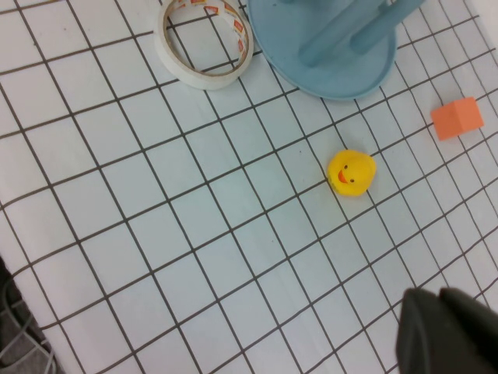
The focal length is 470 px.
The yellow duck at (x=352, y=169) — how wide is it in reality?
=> roughly 4.4 cm
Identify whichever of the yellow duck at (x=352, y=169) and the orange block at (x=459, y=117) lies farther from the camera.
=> the orange block
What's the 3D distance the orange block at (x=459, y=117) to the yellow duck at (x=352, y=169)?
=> roughly 17.1 cm
